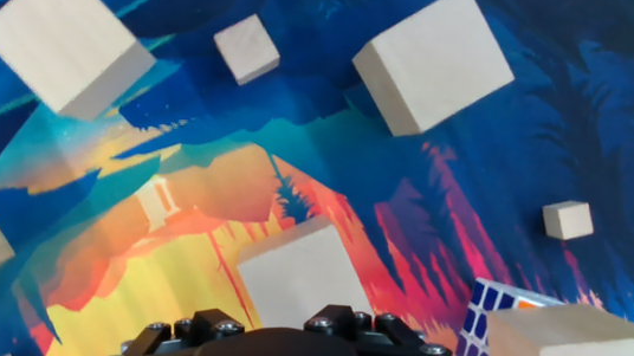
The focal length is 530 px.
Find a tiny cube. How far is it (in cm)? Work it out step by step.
Location: (245, 45)
Opposite edges: (235, 25), (261, 74)
Span in the image = sqrt((261 - 235)^2 + (74 - 25)^2) = 55 px
Real span ≈ 3.3 cm
Depth = focal length * real span / span in the image = 530 * 3.3 / 55 = 31.8 cm
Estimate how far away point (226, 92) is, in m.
0.349
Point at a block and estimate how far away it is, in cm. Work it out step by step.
Location: (56, 34)
Opposite edges: (27, 83), (107, 7)
Span in the image = sqrt((107 - 27)^2 + (83 - 7)^2) = 110 px
Real span ≈ 5.9 cm
Depth = focal length * real span / span in the image = 530 * 5.9 / 110 = 28.4 cm
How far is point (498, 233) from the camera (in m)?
0.357
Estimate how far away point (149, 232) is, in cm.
35.1
